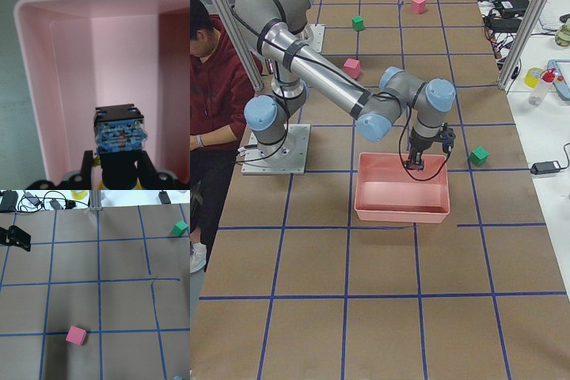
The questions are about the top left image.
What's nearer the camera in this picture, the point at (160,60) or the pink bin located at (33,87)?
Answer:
The pink bin located at (33,87).
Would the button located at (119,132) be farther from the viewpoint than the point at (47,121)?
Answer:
No.
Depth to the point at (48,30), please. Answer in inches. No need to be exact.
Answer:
~10 inches.
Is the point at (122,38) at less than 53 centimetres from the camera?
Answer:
Yes.
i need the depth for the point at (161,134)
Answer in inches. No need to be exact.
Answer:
~12 inches.
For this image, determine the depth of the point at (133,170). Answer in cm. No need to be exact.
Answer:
~13 centimetres.
